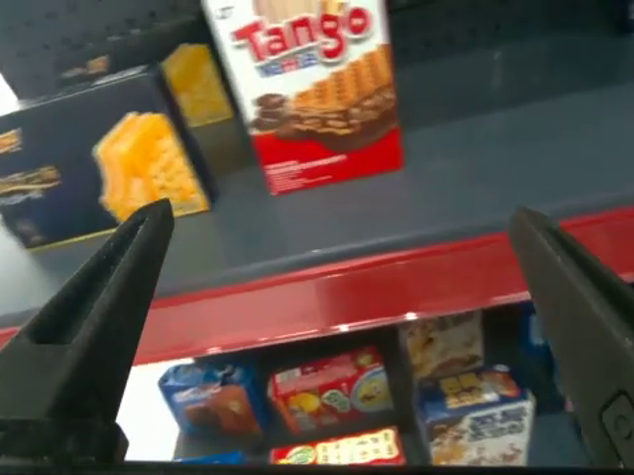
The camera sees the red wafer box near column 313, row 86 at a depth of 26.7 centimeters.
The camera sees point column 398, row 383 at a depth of 60.5 centimeters.
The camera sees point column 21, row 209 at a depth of 32.2 centimeters.
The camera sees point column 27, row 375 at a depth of 7.0 centimeters.
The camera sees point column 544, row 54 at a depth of 41.4 centimeters.
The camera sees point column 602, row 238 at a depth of 23.8 centimeters.
